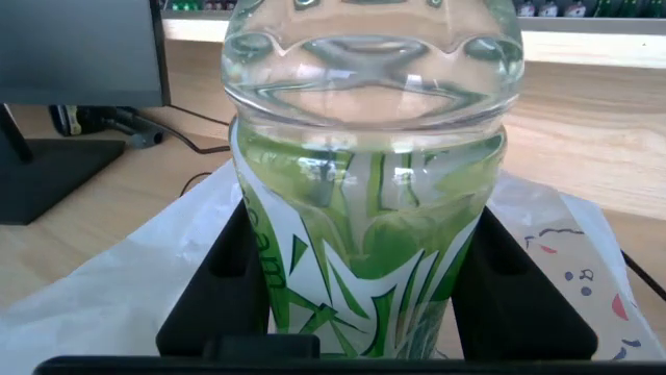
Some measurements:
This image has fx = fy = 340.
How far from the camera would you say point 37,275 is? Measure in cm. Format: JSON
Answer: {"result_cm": 29.2}
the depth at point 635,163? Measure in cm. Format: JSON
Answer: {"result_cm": 33.0}
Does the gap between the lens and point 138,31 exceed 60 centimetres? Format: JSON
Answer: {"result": false}
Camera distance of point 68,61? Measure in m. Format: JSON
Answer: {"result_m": 0.332}
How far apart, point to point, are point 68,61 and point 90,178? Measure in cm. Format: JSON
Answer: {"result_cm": 14.8}
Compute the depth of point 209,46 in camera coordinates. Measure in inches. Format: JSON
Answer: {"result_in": 17.1}
